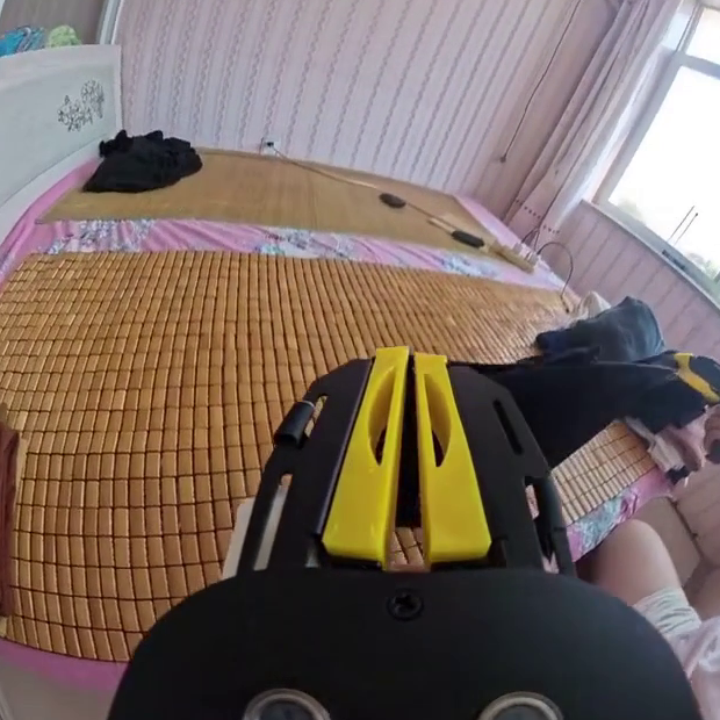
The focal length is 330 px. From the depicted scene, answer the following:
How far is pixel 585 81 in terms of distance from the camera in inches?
50.65

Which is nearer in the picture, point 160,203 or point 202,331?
point 202,331

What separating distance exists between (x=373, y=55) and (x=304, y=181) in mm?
827

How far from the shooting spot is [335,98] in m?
1.412

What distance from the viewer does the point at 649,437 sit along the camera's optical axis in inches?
26.52

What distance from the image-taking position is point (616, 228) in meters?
1.455

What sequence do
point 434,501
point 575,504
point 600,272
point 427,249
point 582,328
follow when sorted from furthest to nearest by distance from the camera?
point 600,272, point 427,249, point 582,328, point 575,504, point 434,501

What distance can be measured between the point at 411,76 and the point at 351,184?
754 mm

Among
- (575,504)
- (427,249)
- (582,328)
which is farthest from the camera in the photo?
(427,249)

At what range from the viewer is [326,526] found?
6.6cm

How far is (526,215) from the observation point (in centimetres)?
193.9

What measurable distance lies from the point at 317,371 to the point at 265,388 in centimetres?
10.9

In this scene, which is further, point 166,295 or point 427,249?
point 427,249

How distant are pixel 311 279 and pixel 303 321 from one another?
16.9cm

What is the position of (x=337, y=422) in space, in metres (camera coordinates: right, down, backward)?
(-0.006, 0.017, -0.089)

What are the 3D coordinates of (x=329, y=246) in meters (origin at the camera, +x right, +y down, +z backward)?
(-0.103, -0.349, -0.988)

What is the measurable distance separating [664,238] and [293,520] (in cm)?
232.4

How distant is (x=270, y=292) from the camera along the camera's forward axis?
2.494ft

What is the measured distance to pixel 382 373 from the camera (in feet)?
0.346

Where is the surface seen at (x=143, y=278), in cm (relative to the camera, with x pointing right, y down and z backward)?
(-51.8, -18.3, -67.9)

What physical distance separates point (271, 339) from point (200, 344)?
0.140 metres

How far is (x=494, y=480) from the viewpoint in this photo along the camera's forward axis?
7.0 centimetres

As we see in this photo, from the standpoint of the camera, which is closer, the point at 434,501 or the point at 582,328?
the point at 434,501
